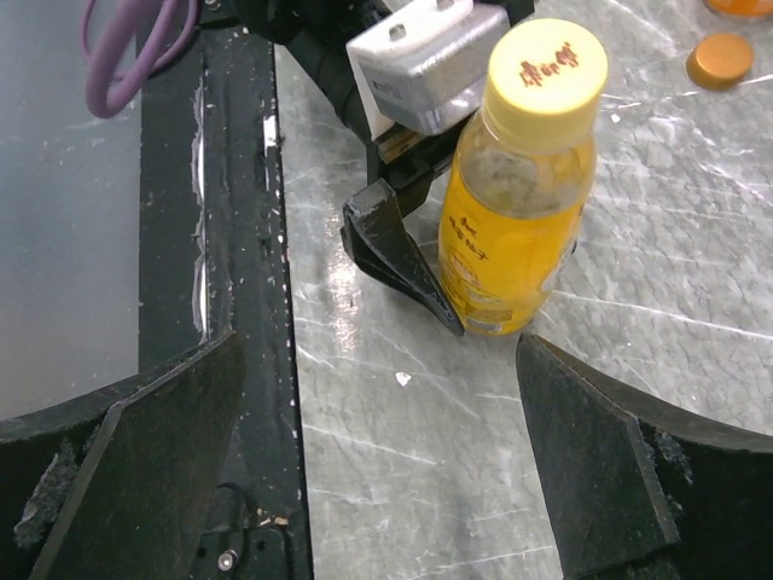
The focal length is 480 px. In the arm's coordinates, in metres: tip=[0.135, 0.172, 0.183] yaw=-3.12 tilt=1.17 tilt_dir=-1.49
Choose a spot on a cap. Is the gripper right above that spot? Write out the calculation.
Cap: at (548, 67)
Where the gripper would land: (424, 389)
Offset right in the picture ≈ 0.050 m
Offset up in the picture ≈ 0.064 m
Picture right, in the arm's axes = (cos(yaw), sin(yaw)) = (cos(-3.12), sin(-3.12)) = (-1.000, -0.022)
Picture up, in the arm's axes = (-sin(yaw), cos(yaw)) = (0.022, -1.000)
Move = offset right × picture right + offset up × picture up = 0.050 × (-1.000, -0.022) + 0.064 × (0.022, -1.000) = (-0.049, -0.065) m
Target = tip + move = (0.135, 0.172) + (-0.049, -0.065) = (0.086, 0.107) m
Length of the move = √((-0.049)² + (-0.065)²) = 0.081 m
Lined up (within 0.02 m)? 0.081 ≥ 0.02, so no
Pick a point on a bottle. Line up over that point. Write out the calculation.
Bottle: at (524, 157)
Where the gripper would land: (424, 389)
Offset right in the picture ≈ 0.046 m
Offset up in the picture ≈ 0.051 m
Picture right, in the arm's axes = (cos(yaw), sin(yaw)) = (cos(-3.12), sin(-3.12)) = (-1.000, -0.022)
Picture up, in the arm's axes = (-sin(yaw), cos(yaw)) = (0.022, -1.000)
Move = offset right × picture right + offset up × picture up = 0.046 × (-1.000, -0.022) + 0.051 × (0.022, -1.000) = (-0.045, -0.052) m
Target = tip + move = (0.135, 0.172) + (-0.045, -0.052) = (0.090, 0.120) m
Length of the move = √((-0.045)² + (-0.052)²) = 0.069 m
Lined up before moving (within 0.02 m)? 0.069 ≥ 0.02, so no
